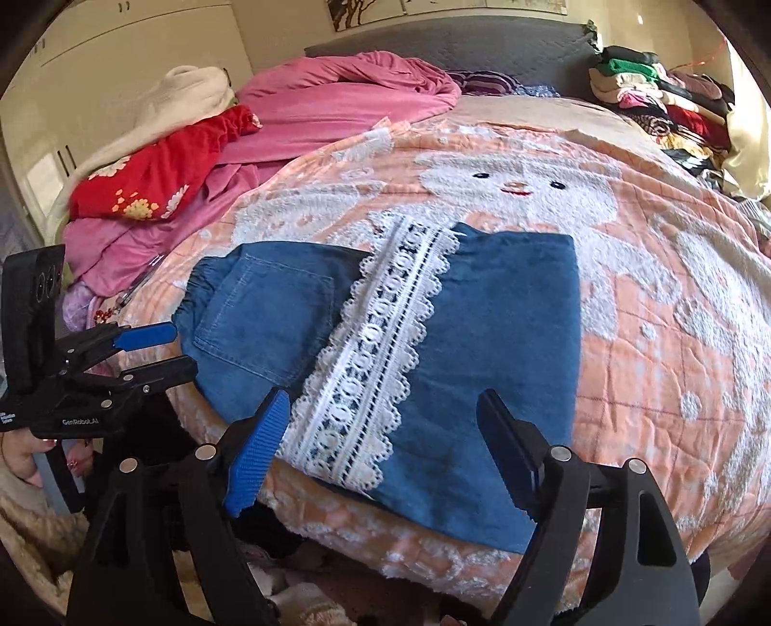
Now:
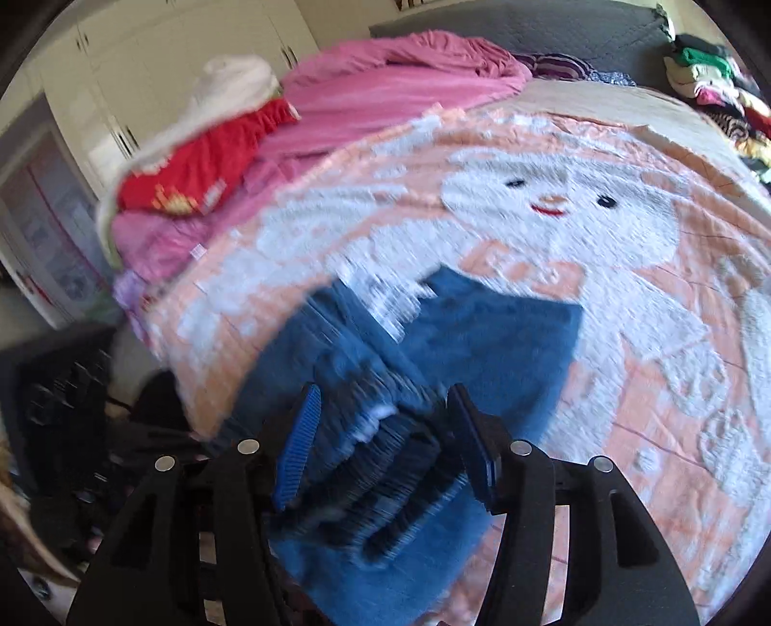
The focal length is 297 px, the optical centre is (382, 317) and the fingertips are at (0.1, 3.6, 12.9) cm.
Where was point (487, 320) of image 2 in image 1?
[512, 248]
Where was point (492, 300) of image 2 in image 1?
[511, 235]
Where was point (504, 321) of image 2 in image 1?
[524, 247]
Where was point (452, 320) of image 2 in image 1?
[486, 249]
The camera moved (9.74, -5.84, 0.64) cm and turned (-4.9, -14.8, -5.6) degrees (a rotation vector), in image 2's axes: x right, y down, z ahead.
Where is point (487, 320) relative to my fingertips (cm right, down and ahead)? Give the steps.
Same point in image 1: (512, 248)
Lens distortion: too large to triangulate
Estimated depth: about 16.6 cm
Right of the camera: about 6.2 cm
Down from the camera: about 0.2 cm
From the fingertips = (right, down, depth) - fingertips = (6.2, 0.2, 16.6) - (0.1, 3.6, 12.9) = (6.1, -3.4, 3.7) cm
Between the fingers? no
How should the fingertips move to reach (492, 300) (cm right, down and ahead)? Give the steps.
Same point in image 1: (511, 235)
Lens distortion: too large to triangulate
Estimated depth: about 17.0 cm
Right of the camera: about 6.6 cm
Down from the camera: about -1.0 cm
From the fingertips = (right, down, depth) - fingertips = (6.6, -1.0, 17.0) - (0.1, 3.6, 12.9) = (6.5, -4.6, 4.1) cm
Between the fingers? no
